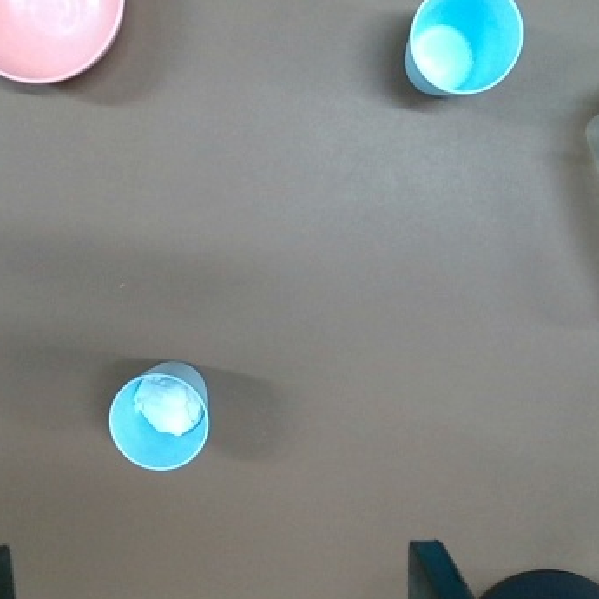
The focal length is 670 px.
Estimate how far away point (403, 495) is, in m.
0.594
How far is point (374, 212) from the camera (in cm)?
55.6
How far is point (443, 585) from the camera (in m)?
0.125
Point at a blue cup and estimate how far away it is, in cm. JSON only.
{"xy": [467, 26], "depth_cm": 51.3}
